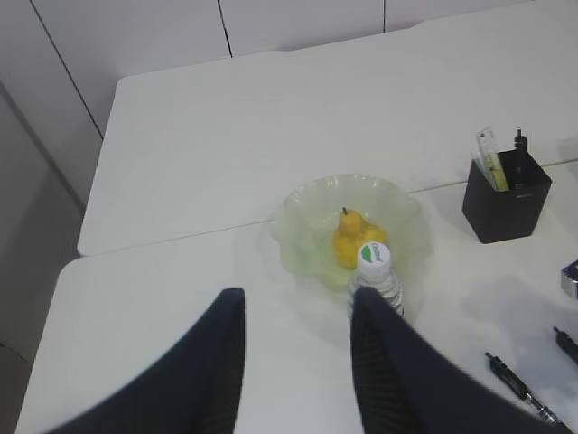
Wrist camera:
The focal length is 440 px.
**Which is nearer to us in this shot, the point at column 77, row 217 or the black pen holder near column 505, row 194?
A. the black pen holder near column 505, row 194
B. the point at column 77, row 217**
A

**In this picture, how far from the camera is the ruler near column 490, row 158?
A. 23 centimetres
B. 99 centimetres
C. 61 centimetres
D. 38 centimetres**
C

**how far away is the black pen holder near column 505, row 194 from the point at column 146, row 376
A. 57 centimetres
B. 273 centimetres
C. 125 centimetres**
A

